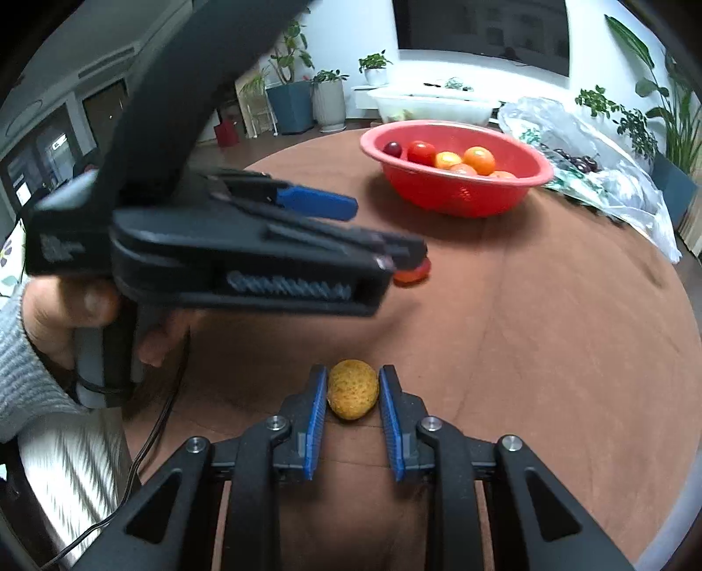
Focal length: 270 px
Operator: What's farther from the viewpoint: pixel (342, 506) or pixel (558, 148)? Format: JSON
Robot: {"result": "pixel (558, 148)"}
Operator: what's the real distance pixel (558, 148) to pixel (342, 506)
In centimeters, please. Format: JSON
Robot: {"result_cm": 49}
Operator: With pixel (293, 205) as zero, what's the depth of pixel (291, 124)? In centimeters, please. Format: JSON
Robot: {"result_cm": 191}
